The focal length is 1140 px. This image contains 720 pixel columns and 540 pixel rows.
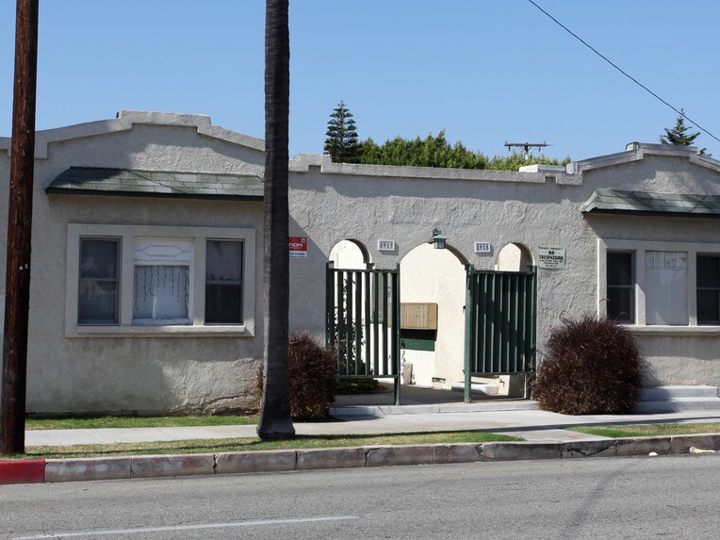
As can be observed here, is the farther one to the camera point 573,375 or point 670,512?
point 573,375

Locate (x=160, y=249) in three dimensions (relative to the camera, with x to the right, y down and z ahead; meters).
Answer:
(-2.91, -0.30, 16.65)

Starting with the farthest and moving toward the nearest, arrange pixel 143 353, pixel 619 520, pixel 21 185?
1. pixel 143 353
2. pixel 21 185
3. pixel 619 520

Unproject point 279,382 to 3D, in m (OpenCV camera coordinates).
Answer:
(-0.96, 1.33, 13.58)

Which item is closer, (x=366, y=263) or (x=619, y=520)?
(x=619, y=520)

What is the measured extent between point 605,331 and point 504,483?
7.34m

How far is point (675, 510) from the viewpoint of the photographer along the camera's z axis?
9422 millimetres

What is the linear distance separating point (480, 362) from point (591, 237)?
2.89m

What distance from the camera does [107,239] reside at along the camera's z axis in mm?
16431

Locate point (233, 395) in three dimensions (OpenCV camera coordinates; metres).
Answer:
(-1.87, 1.85, 16.85)

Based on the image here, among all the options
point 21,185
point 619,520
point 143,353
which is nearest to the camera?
point 619,520

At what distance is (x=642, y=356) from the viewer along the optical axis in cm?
1904

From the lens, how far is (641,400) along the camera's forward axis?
18669 millimetres

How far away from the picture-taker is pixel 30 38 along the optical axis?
39.9ft

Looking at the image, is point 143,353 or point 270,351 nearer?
point 270,351

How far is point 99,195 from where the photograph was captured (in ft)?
52.2

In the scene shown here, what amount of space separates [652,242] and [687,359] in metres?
2.06

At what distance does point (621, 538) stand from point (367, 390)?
35.1 ft

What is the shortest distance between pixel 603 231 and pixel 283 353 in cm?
761

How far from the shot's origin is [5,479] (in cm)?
1150

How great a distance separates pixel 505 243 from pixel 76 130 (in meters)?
6.94

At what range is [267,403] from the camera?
13.6 metres

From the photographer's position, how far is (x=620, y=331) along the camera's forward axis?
18.2 m
